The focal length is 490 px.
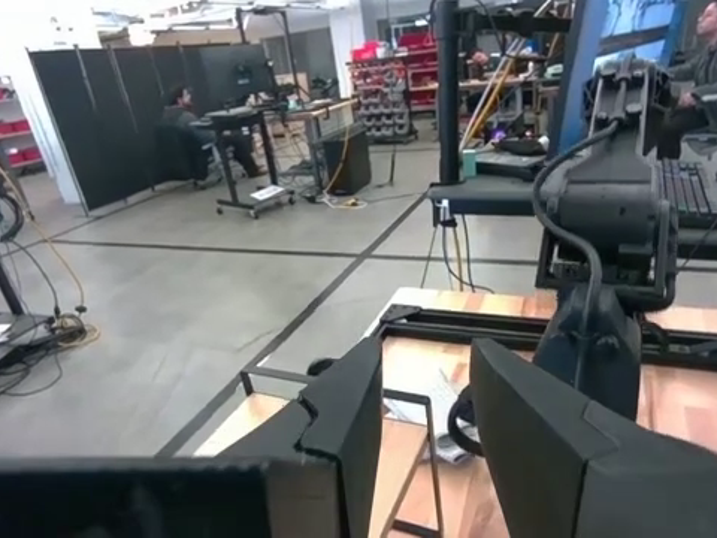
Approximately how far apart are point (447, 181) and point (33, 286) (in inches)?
141.69

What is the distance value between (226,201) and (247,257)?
4.865 feet

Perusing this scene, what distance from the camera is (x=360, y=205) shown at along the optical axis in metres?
4.56

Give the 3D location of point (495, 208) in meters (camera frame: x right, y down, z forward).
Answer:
(0.313, -0.138, 1.092)

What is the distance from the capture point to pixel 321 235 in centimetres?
398.0

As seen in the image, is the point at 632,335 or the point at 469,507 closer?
the point at 632,335

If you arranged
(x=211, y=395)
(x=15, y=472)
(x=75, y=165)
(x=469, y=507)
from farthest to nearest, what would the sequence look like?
(x=75, y=165), (x=211, y=395), (x=469, y=507), (x=15, y=472)

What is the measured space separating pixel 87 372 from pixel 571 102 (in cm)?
262.0

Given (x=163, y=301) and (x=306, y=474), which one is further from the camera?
(x=163, y=301)

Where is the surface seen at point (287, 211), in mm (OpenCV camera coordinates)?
(-672, -550, 4683)

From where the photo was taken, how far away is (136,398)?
7.553 feet

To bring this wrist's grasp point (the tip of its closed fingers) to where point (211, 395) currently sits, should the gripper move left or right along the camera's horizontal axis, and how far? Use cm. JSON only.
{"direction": "left", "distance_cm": 68.5}

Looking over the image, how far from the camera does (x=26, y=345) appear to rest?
2.77 meters

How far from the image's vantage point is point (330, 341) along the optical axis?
8.243ft

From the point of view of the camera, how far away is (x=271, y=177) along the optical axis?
5.24m

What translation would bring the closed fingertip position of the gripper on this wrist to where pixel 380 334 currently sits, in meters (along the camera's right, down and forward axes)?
(0.024, 0.095, 0.748)

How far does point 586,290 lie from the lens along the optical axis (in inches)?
11.41

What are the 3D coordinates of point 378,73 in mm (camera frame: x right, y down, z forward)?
(235, -2212, 5491)

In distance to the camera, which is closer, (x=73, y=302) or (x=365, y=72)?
(x=73, y=302)

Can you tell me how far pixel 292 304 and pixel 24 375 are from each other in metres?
1.45

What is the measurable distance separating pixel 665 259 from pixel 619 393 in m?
0.10

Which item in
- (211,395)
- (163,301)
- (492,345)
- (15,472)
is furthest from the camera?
(163,301)

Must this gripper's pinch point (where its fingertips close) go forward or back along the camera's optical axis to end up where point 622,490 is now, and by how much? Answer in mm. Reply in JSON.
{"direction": "back", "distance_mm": 60}

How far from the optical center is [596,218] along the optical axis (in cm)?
31.2

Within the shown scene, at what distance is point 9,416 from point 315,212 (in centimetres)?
279.2

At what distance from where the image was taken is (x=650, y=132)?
1.284 ft

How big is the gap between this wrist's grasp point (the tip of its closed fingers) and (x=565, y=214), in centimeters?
25.7
